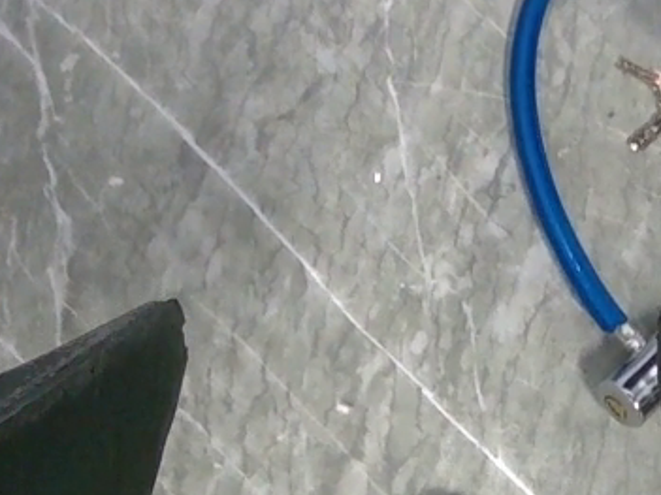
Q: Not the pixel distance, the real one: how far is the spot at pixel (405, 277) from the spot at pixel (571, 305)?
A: 0.076 m.
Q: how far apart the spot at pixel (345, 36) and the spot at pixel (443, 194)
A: 0.084 m.
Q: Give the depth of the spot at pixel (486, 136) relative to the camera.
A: 0.365 m.
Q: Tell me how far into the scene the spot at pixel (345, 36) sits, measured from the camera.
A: 0.368 m.
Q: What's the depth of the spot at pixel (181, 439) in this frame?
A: 0.332 m.
